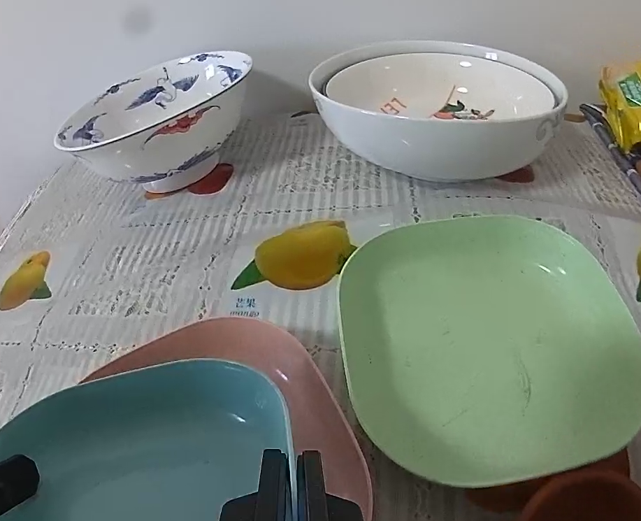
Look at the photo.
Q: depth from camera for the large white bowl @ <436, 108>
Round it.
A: 15 in
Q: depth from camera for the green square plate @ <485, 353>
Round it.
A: 8 in
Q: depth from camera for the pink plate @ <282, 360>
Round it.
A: 7 in
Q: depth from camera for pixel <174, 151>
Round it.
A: 12 in
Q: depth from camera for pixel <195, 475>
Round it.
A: 5 in
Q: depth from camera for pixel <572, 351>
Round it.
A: 8 in
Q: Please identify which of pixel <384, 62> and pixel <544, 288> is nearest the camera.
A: Pixel <544, 288>
